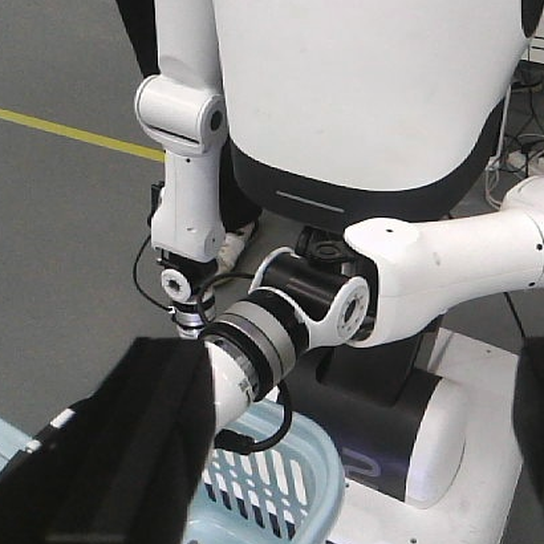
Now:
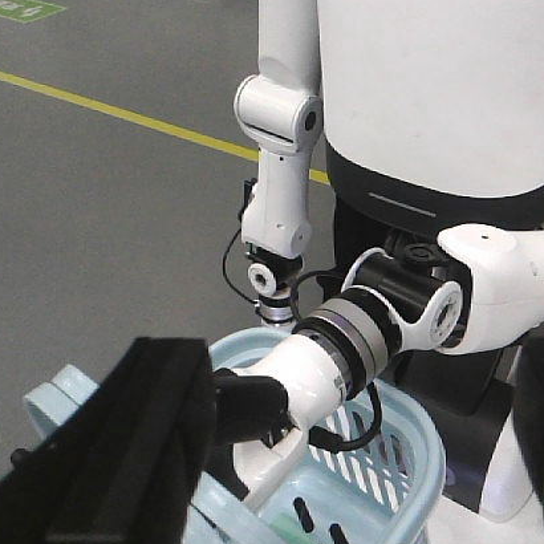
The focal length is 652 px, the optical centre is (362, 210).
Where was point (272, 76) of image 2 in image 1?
[173, 75]
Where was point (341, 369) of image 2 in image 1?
[247, 372]
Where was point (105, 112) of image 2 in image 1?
[4, 118]
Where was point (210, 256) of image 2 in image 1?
[125, 265]
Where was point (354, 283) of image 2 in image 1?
[262, 284]
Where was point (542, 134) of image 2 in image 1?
[441, 127]
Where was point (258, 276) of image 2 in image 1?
[171, 282]
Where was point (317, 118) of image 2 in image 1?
[223, 118]
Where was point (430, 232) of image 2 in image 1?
[339, 229]
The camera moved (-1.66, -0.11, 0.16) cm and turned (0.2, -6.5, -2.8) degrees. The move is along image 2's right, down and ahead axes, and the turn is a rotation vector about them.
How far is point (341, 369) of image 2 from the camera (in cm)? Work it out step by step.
Match in image 1: (247, 372)
Lens distortion: small
Without the rotation = (247, 372) rotated by (-0.2, 6.5, 2.8) degrees = (314, 368)
Disparity in x = 314 - 341 = -27 px
Pixels from centre = 314 - 362 = -48 px
Depth = (focal length * move right - pixels from centre * move ahead) / disparity = (652 * (-1.66) - (-48) * 0.16) / (-27) = (-1082.32 - (-7.68)) / (-27) = -1074.64 / (-27) = 39.8 cm
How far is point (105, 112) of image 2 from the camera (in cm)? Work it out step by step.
Match in image 1: (4, 118)
Lens distortion: small
Without the rotation = (4, 118) rotated by (-0.2, 6.5, 2.8) degrees = (100, 110)
Disparity in x = 100 - 105 = -5 px, too small to triangulate
Estimated depth: about 267.8 cm
